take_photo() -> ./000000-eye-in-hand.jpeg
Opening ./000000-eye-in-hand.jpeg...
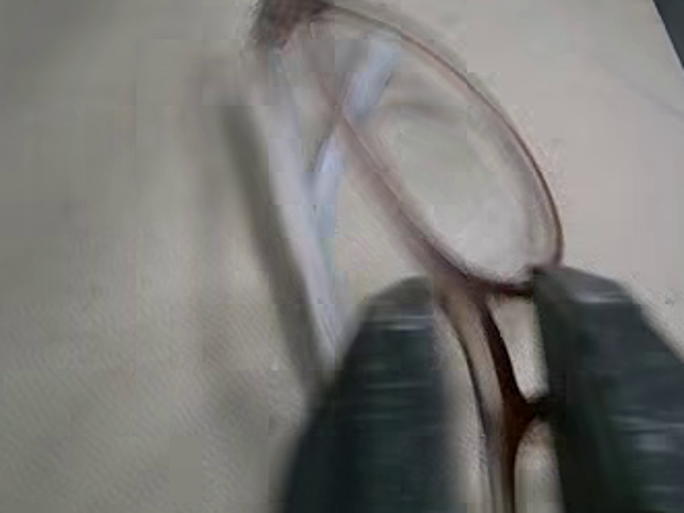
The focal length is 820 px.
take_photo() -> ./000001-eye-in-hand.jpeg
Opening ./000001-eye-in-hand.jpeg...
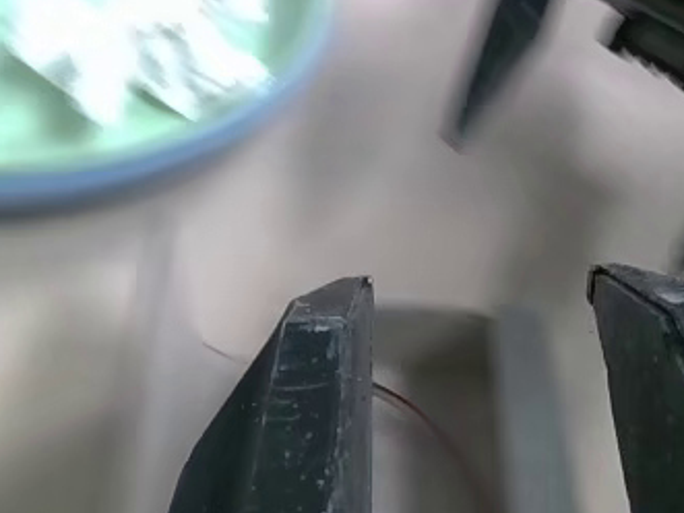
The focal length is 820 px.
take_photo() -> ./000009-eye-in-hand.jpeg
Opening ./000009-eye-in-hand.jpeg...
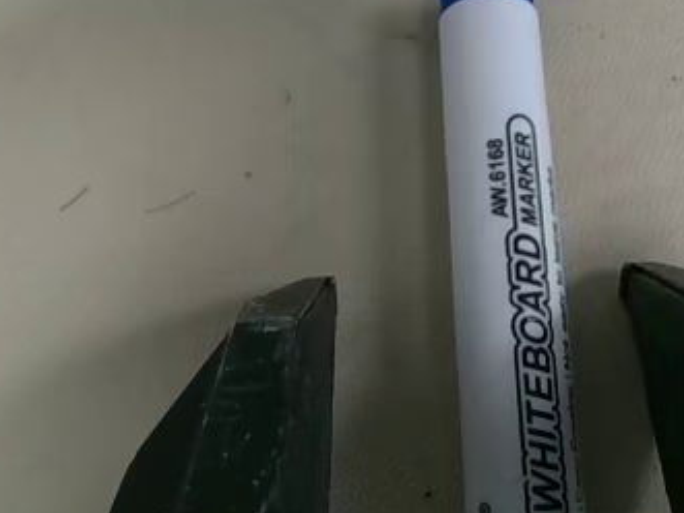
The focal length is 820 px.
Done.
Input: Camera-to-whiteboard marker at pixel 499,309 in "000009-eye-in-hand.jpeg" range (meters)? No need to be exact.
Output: 0.10 m
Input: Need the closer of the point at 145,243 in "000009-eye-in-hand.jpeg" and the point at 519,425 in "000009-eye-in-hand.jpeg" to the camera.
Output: the point at 519,425 in "000009-eye-in-hand.jpeg"
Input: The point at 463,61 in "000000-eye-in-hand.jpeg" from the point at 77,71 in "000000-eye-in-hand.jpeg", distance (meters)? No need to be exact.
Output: 0.07 m
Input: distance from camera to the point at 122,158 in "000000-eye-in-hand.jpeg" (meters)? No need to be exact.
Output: 0.14 m
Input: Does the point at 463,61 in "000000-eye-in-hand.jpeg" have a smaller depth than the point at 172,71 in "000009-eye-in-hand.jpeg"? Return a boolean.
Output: false
